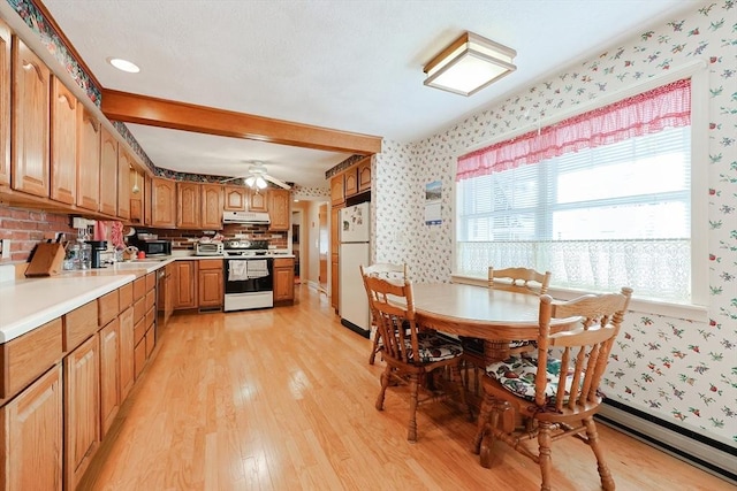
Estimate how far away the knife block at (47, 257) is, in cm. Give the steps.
Edges: (25, 276), (63, 244)
Physical size ~ 30.7 cm
Size in pixels = sqrt((63 - 25)**2 + (276 - 244)**2) = 50 px
Focal length ~ 310 px
Distance = focal length * physical size / size in pixels = 310 * 30.7 / 50 = 190.3 cm
